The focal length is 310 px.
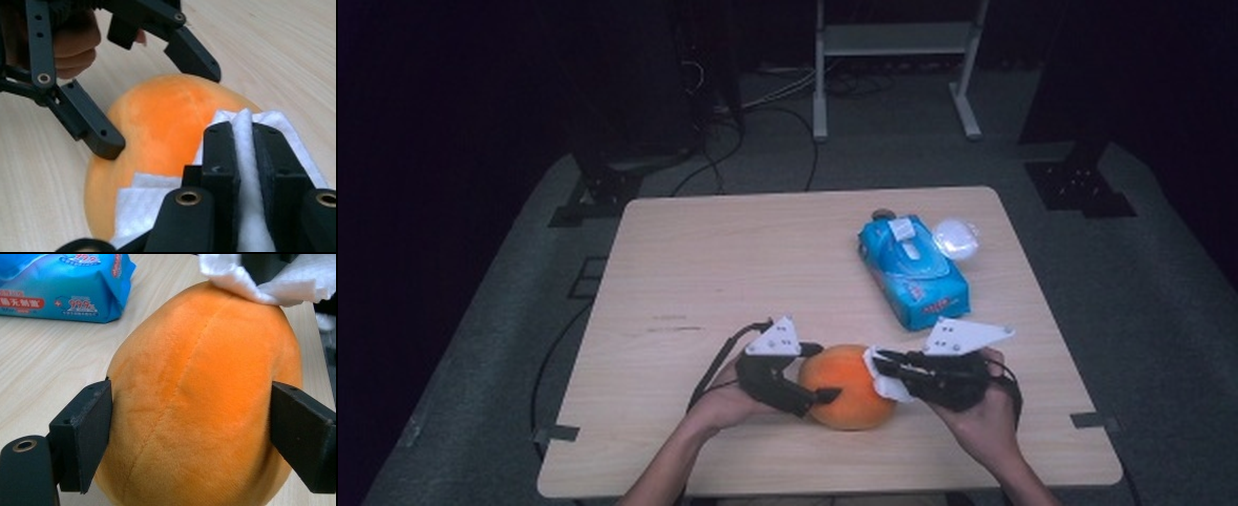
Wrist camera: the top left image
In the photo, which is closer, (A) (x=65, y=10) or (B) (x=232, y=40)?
(A) (x=65, y=10)

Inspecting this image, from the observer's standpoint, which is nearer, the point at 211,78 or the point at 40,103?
the point at 40,103

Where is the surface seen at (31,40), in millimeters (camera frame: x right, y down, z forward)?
(-62, -39, 152)

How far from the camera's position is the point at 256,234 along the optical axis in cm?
7.5

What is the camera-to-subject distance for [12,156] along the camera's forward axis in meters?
0.28

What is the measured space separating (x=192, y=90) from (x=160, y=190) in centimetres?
5.6

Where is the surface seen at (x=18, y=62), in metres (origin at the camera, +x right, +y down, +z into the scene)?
(-0.075, -0.032, 0.169)

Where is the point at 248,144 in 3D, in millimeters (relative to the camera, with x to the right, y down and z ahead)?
(27, 6, 101)

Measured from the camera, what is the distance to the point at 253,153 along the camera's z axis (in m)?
0.10

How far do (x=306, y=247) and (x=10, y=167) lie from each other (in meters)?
0.26

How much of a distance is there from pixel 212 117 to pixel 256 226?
2.22 inches

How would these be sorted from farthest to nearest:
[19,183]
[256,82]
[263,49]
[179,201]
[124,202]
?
[263,49] → [256,82] → [19,183] → [124,202] → [179,201]

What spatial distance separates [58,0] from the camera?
0.17m

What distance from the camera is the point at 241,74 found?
0.32 metres

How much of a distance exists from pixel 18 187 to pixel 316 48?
32.5 cm

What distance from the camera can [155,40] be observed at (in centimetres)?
38.1

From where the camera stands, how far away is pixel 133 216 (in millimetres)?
103

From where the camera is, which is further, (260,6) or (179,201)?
(260,6)

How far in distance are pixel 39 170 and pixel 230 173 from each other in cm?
22.6

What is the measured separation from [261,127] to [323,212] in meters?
0.04

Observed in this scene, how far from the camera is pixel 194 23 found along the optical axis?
1.312 ft

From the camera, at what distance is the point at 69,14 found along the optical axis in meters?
0.19

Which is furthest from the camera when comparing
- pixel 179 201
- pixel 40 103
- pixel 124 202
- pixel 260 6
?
pixel 260 6
